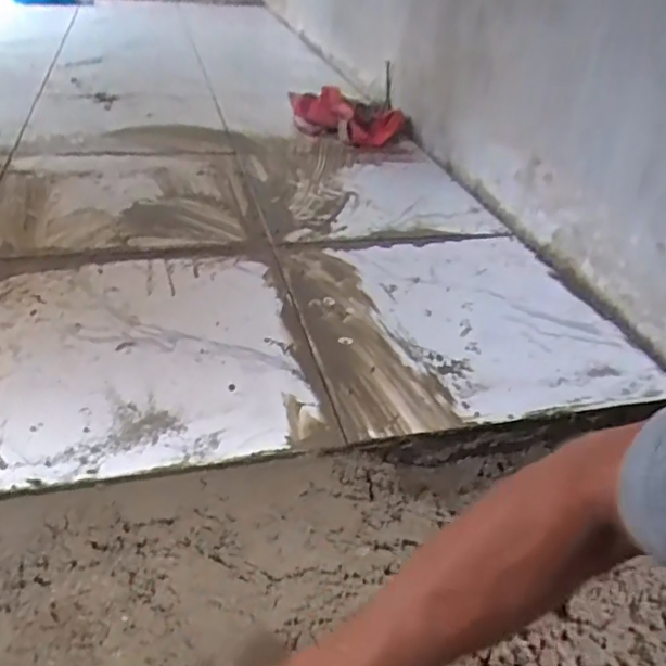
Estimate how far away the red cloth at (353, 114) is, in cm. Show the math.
Edge pixels: (288, 96), (404, 126)
Physical size ≈ 31.3 cm
Apparent size = √((404 - 288)² + (126 - 96)²) = 120 px
Focal length ≈ 600 px
Distance from the camera = focal length × physical size / apparent size = 600 × 31.3 / 120 = 156.5 cm
